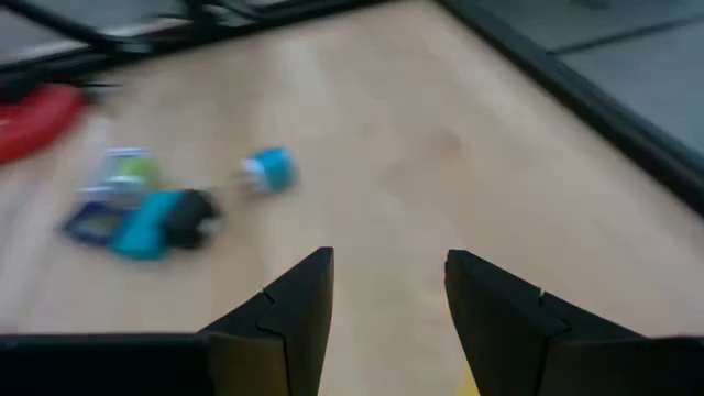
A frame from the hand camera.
Operator: Moving forward 8.3 in along where it's aimed, does the hand stay short of the small black charger block @ (x=189, y=221)? Answer yes or no.
Robot: No.
Operator: Would a move to the left bring the gripper in line with the small black charger block @ (x=189, y=221)? Answer yes or no.
Robot: Yes.
